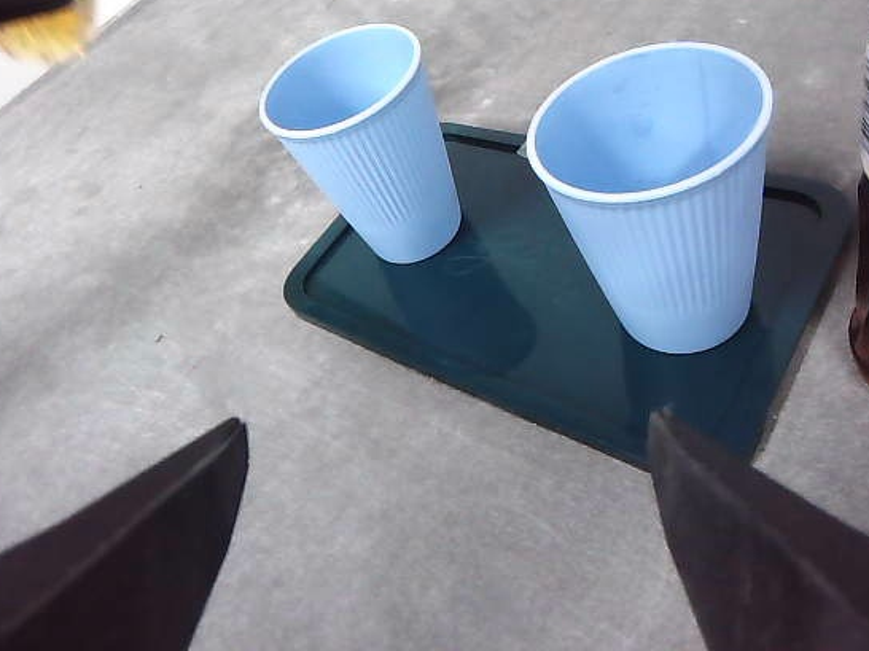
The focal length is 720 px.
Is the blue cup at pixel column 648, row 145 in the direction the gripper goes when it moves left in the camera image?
no

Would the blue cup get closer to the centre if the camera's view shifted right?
yes

